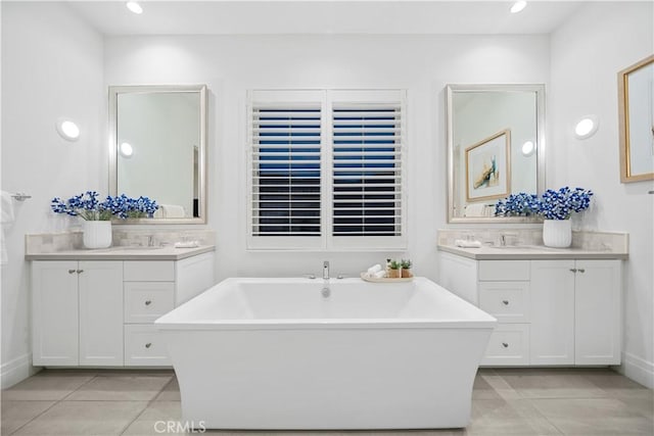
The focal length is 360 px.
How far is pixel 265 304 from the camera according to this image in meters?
2.68

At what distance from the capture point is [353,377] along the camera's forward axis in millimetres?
1699

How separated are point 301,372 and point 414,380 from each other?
1.76 ft

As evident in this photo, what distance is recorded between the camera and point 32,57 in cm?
235

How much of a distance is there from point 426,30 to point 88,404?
3473mm

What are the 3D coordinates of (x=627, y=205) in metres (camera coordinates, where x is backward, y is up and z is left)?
(-2.31, 0.08, -1.94)

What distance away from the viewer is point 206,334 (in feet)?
5.44

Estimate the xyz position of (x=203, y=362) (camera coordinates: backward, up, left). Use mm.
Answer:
(-1687, -684, 581)

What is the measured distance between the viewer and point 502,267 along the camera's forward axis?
233cm

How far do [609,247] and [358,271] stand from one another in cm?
176

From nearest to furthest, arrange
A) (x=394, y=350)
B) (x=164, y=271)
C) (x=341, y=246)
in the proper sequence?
1. (x=394, y=350)
2. (x=164, y=271)
3. (x=341, y=246)

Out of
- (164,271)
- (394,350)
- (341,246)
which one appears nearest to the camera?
(394,350)

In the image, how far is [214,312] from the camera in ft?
7.25

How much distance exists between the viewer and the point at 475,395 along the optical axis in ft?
6.86

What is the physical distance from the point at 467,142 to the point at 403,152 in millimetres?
549

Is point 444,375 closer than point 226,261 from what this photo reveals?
Yes

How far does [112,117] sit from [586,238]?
383 cm

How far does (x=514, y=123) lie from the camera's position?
2953mm

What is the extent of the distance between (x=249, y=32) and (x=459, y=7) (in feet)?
5.36

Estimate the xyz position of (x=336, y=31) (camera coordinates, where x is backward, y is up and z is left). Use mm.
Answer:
(-2920, 1527, -79)

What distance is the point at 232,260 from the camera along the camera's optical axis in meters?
2.97

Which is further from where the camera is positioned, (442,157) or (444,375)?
(442,157)
